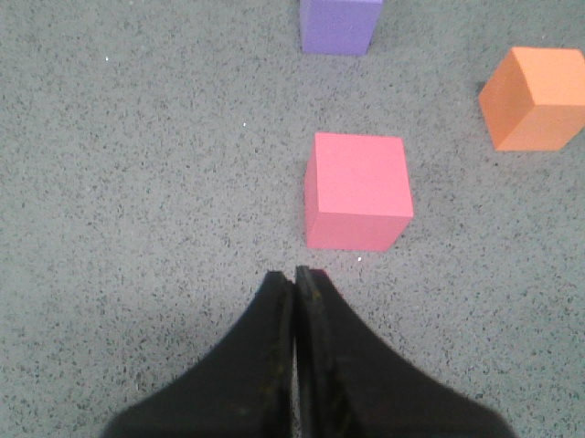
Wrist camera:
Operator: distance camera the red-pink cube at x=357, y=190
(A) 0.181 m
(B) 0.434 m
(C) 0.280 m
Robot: (C)
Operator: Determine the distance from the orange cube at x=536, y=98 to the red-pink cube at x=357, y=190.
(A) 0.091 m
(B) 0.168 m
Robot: (B)
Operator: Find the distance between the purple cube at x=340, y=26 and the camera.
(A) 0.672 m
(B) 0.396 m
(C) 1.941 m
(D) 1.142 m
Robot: (B)
